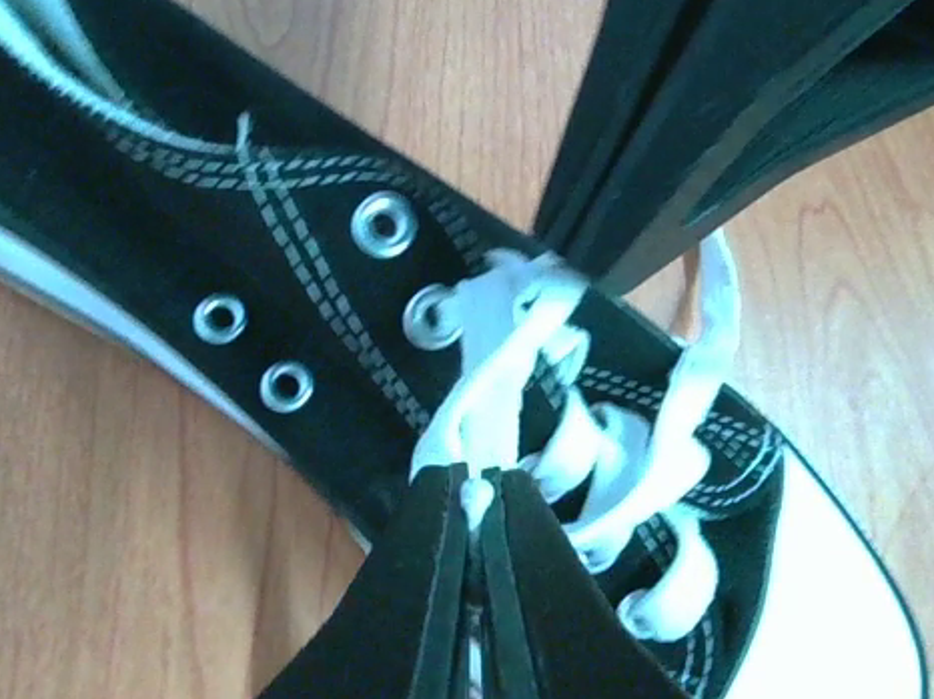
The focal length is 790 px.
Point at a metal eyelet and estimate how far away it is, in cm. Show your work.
Position in the image: (385, 225)
Endpoints: (362, 202), (407, 248)
Size in pixels = sqrt((407 - 362)**2 + (248 - 202)**2) = 64 px
Physical size ~ 1.0 cm
Distance from the camera = focal length * physical size / size in pixels = 790 * 1.0 / 64 = 12.3 cm
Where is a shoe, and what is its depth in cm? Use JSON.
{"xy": [113, 159], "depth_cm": 12.8}
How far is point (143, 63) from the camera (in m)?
0.15
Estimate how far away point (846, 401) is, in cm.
23.0
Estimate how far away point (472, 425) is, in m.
0.10
